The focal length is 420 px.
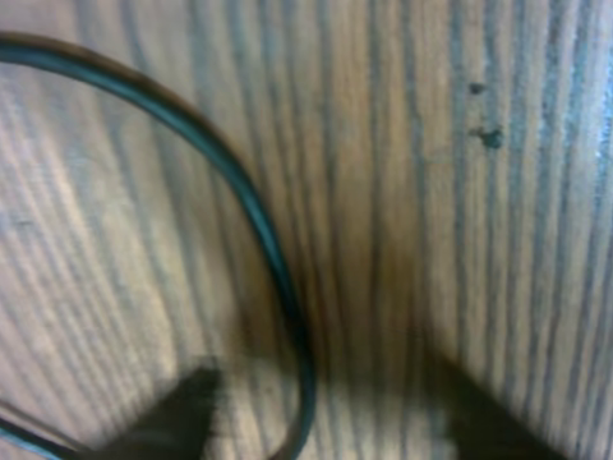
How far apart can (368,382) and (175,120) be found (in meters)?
0.074

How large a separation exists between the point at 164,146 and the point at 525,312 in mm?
83

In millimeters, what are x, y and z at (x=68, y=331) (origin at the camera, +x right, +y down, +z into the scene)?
(-66, 28, 120)

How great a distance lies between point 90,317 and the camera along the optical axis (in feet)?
0.377

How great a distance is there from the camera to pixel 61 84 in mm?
88

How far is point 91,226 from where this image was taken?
0.334ft

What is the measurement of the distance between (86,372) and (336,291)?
83 mm

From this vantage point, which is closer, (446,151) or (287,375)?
(446,151)

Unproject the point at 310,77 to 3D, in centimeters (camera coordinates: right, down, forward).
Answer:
(0.1, -2.8, 7.5)

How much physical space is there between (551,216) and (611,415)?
2.05 inches

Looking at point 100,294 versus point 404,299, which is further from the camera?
point 100,294

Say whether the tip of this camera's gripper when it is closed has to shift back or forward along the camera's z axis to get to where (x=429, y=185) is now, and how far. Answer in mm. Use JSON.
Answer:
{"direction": "back", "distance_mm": 17}

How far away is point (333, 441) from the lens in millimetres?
113

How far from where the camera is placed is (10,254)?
11.2 cm

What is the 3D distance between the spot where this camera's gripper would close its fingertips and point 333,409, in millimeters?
18

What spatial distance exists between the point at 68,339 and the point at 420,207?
10.4 centimetres

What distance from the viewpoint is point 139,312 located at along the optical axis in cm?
11.0

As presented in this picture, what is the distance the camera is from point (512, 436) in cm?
5.9

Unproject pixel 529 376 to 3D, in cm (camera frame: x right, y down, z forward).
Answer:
(5.0, 3.3, 8.8)

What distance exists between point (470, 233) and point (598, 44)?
38 millimetres

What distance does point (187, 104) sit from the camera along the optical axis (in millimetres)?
83

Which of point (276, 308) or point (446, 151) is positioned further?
point (276, 308)

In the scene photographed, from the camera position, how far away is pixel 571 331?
3.24 inches

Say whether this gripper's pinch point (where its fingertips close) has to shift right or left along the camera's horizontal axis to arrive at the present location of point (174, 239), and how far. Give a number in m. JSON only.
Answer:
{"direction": "left", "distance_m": 0.037}

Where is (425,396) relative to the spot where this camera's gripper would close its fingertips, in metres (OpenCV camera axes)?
(0.022, 0.006, 0.005)
